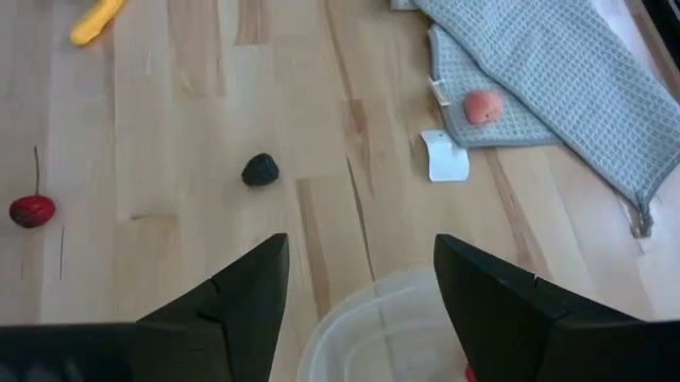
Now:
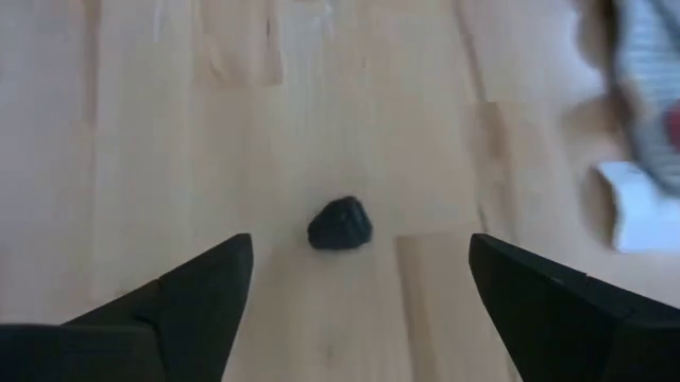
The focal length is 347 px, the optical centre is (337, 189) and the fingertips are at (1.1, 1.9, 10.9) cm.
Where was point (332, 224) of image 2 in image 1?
[254, 169]
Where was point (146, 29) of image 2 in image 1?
[142, 67]
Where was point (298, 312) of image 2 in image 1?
[237, 221]
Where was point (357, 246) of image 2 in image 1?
[271, 182]
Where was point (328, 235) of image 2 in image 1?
[252, 175]
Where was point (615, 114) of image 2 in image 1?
[432, 102]
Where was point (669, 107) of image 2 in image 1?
[464, 97]
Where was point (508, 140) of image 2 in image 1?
[367, 121]
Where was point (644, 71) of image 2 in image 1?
[449, 76]
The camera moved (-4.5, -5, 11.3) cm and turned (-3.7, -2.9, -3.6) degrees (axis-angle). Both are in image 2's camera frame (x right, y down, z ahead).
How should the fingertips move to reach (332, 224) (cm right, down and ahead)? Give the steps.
Match in image 1: (254, 169)
Lens distortion: small
Corrected for the turn = (254, 169) rotated by (3.7, 2.9, 3.6) degrees = (274, 142)
Disparity in y = 142 − 224 = -82 px
Pixels from centre = 142 − 189 = -47 px
Depth = (focal length × move down − pixels from centre × move ahead) / disparity = (347 × (-5) − (-47) × 11.3) / (-82) = (-1735 − (-531.1)) / (-82) = -1203.9 / (-82) = 14.7 cm
Right of the camera = (x − centre x) × depth / focal length = (332 − 337) × 14.7 / 347 = -0.2 cm
Down from the camera = (y − centre y) × depth / focal length = (224 − 189) × 14.7 / 347 = 1.5 cm
Offset = (right, down, depth) − fingertips = (-0.2, 1.5, 14.7) − (1.1, 1.9, 10.9) = (-1.3, -0.4, 3.8) cm
Between the fingers? no
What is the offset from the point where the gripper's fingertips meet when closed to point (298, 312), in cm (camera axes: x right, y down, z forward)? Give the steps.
Match in image 1: (237, 221)
Lens distortion: small
Corrected for the turn = (237, 221) rotated by (3.7, 2.9, 3.6) degrees = (255, 193)
Disparity in y = 193 − 312 = -119 px
Pixels from centre = 193 − 189 = 4 px
Depth = (focal length × move down − pixels from centre × move ahead) / disparity = (347 × (-5) − 4 × 11.3) / (-119) = (-1735 − 45.2) / (-119) = -1780.2 / (-119) = 15.0 cm
Right of the camera = (x − centre x) × depth / focal length = (298 − 337) × 15.0 / 347 = -1.7 cm
Down from the camera = (y − centre y) × depth / focal length = (312 − 189) × 15.0 / 347 = 5.3 cm
Offset = (right, down, depth) − fingertips = (-1.7, 5.3, 15.0) − (1.1, 1.9, 10.9) = (-2.8, 3.4, 4.1) cm
Between the fingers? no
